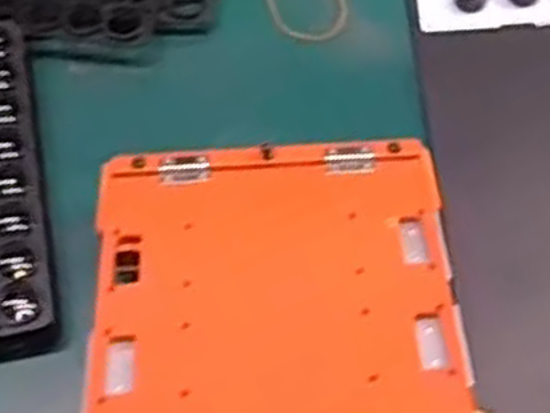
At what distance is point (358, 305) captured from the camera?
0.423m

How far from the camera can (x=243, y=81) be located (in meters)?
0.579

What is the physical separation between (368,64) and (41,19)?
0.191 meters

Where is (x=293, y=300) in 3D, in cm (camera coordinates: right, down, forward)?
(0.9, 4.3, 42.9)

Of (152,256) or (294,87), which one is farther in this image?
(294,87)

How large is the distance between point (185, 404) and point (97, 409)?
0.118 ft

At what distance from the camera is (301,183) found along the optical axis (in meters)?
0.478

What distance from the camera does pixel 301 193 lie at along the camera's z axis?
473 mm

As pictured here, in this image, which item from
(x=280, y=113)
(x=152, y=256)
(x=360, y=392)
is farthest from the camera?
(x=280, y=113)

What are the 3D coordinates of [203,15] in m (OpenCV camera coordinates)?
(-0.042, -0.114, 0.590)

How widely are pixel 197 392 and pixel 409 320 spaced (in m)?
0.099

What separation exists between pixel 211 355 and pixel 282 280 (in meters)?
0.052

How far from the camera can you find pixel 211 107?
57.3 cm

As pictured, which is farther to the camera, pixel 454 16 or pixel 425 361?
pixel 454 16

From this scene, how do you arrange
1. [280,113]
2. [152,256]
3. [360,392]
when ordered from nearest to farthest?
1. [360,392]
2. [152,256]
3. [280,113]

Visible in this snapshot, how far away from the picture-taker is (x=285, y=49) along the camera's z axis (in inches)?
23.01

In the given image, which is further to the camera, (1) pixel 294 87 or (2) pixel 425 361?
(1) pixel 294 87

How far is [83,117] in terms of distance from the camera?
1.856ft

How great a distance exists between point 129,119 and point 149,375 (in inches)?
8.14

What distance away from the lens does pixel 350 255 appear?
0.444 meters

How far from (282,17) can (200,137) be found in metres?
0.093

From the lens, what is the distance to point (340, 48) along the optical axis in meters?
0.583

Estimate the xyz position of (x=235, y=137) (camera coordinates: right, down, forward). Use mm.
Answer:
(-22, -40, 568)
